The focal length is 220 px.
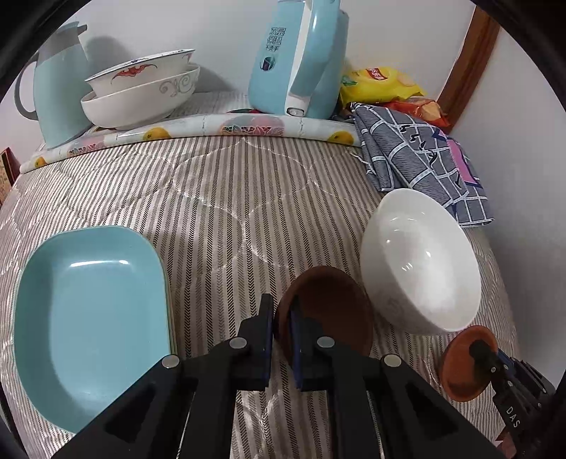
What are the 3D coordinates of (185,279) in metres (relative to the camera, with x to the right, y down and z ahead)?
(-0.070, 0.026, 0.150)

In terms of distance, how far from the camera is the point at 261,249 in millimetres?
174

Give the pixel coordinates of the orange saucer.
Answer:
[460,363]

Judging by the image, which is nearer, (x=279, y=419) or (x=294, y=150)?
(x=279, y=419)

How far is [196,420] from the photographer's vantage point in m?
0.04

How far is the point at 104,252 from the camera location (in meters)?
0.12

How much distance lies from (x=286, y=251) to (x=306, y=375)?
118mm

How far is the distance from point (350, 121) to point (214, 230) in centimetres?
25.7

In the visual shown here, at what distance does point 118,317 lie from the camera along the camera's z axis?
116 millimetres

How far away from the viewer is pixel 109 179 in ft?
0.61

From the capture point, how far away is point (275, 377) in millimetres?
125

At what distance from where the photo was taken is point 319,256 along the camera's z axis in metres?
0.18

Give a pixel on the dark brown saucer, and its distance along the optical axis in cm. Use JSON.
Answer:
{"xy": [332, 311], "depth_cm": 12.1}

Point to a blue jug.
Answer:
(57, 81)

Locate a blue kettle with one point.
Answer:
(301, 57)

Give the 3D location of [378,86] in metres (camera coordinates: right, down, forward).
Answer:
(0.175, -0.281, 0.278)

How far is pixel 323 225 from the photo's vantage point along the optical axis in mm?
198

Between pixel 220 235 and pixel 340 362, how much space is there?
0.14m

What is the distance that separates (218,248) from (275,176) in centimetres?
10.2

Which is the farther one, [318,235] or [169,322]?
[318,235]

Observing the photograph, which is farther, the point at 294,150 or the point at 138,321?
the point at 294,150

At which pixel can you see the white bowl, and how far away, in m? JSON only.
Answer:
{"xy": [420, 261], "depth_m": 0.172}

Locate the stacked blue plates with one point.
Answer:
(88, 311)
